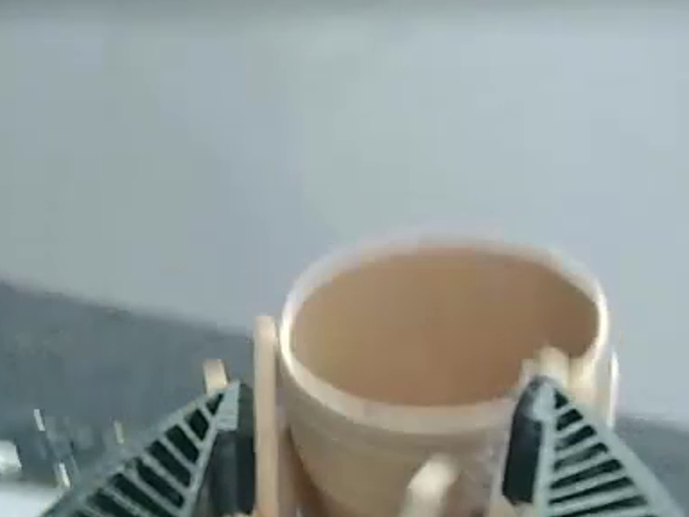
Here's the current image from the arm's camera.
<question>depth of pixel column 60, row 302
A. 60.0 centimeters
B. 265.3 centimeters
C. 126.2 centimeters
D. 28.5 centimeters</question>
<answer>A. 60.0 centimeters</answer>
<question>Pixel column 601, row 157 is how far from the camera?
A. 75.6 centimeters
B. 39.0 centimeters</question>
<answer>B. 39.0 centimeters</answer>
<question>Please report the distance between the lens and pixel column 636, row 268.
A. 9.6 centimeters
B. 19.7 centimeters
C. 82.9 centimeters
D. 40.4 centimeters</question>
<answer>D. 40.4 centimeters</answer>
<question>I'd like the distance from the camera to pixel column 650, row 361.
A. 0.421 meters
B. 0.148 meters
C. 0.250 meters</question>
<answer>A. 0.421 meters</answer>
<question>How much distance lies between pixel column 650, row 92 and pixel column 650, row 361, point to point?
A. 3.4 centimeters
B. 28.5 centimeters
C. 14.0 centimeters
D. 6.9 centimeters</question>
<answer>C. 14.0 centimeters</answer>
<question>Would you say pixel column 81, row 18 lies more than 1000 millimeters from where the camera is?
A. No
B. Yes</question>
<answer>A. No</answer>
